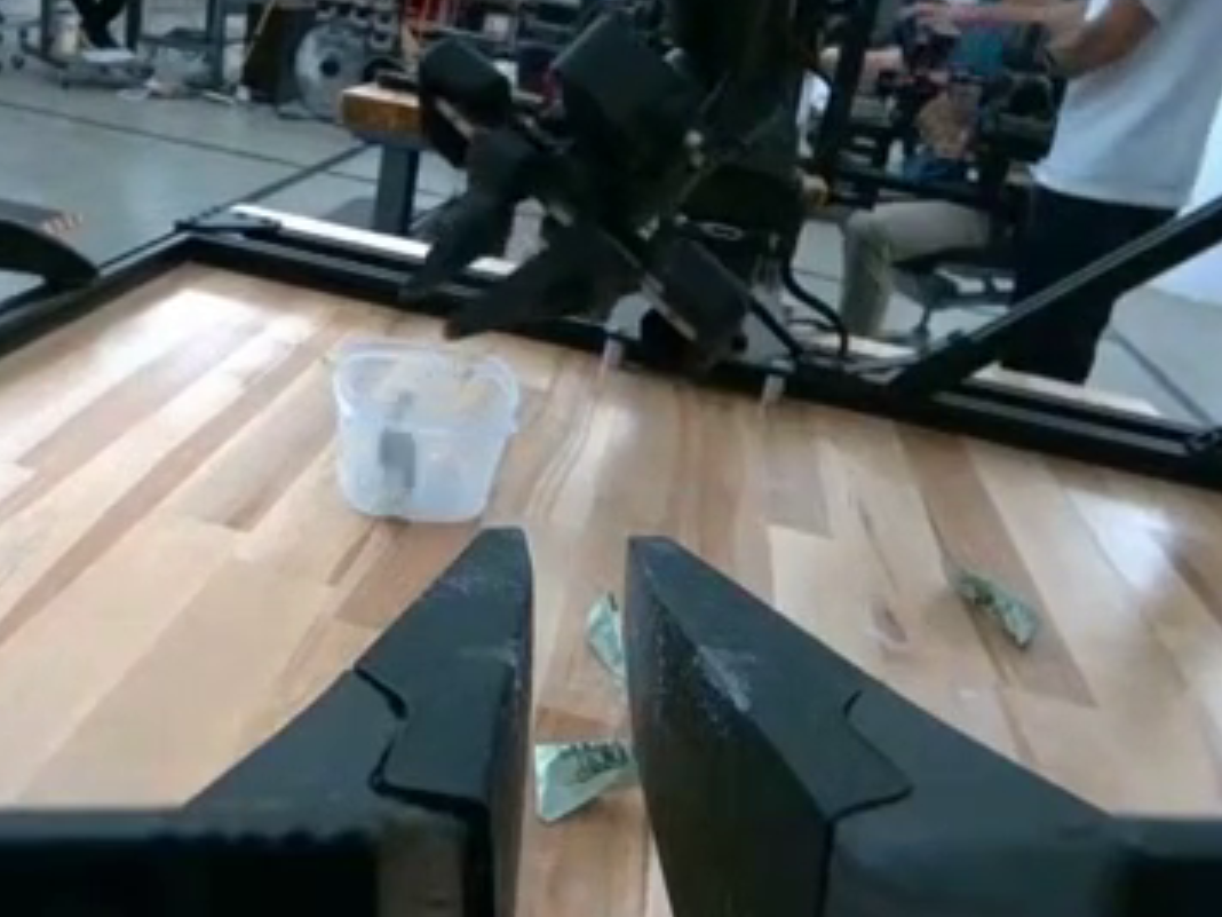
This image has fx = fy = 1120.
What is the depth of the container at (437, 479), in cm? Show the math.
True size ≈ 7.8 cm
Edges: (338, 431), (513, 431)
Size in the image = 513 − 338 = 175 px
Depth = focal length × true size ÷ size in the image = 1120 × 7.8 ÷ 175 = 49.9 cm
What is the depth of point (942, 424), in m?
0.733
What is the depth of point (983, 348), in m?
0.731
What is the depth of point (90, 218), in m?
3.387
